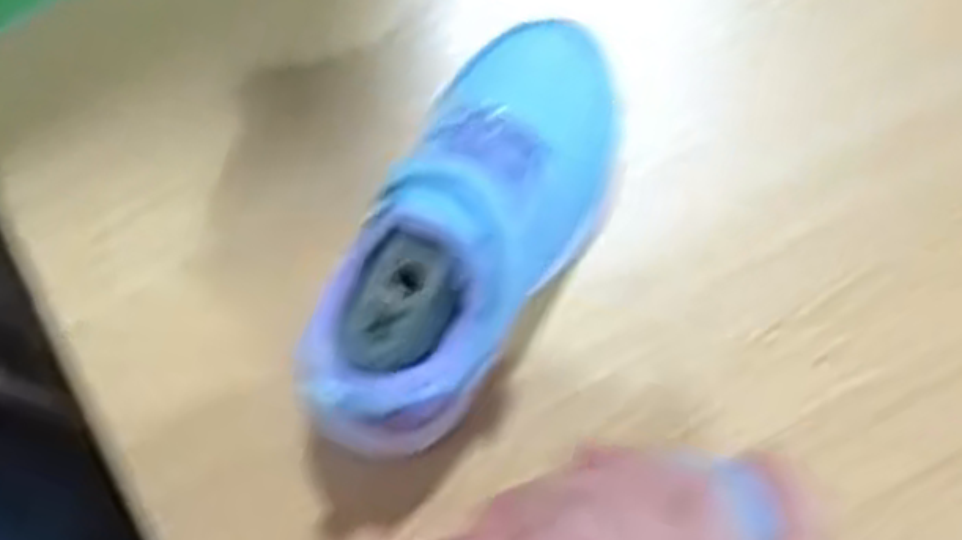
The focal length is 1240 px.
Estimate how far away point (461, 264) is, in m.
0.40
